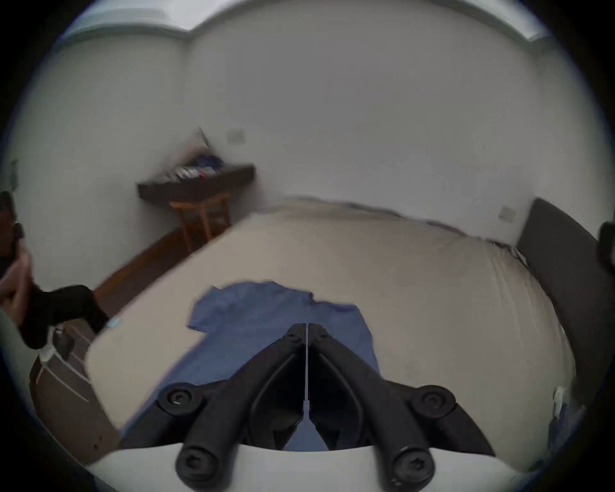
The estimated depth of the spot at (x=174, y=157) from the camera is 1110 mm.
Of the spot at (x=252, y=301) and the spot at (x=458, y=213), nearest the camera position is the spot at (x=252, y=301).
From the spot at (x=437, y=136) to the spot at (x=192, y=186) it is 1457 mm.
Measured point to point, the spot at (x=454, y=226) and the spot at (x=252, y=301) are 1332 mm apart.
